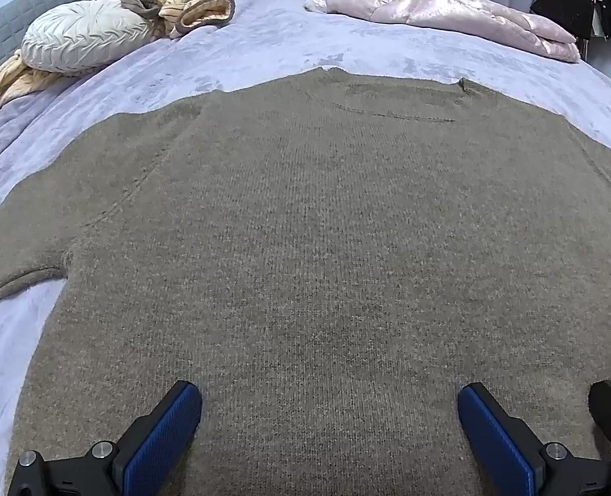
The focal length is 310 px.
From this vantage point, how far off is the spot at pixel (x=296, y=428)?
approx. 0.082 m
Which is farther away in this picture, the spot at pixel (x=140, y=78) or the spot at pixel (x=452, y=185)?
the spot at pixel (x=140, y=78)
What's the depth of the spot at pixel (x=523, y=80) in this frame?
approx. 0.270 m
How far from the camera would you say the lilac bedspread at pixel (x=244, y=49) is?
approx. 0.342 m
Estimate the distance from the camera to the spot at pixel (x=563, y=391).
approx. 0.079 m
